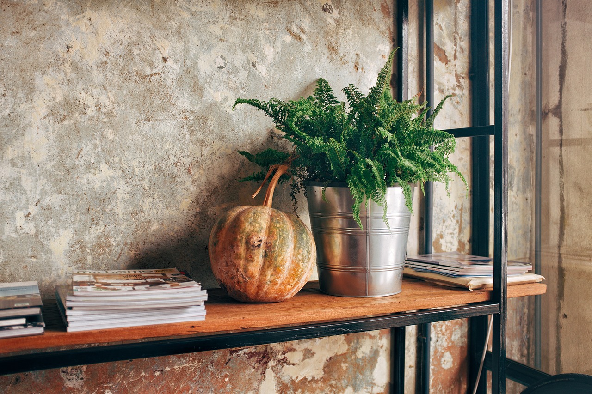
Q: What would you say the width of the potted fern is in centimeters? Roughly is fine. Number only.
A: 45
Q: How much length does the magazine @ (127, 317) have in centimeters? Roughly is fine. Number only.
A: 25
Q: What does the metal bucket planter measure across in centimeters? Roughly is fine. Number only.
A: 23
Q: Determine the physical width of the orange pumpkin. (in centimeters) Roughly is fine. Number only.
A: 21
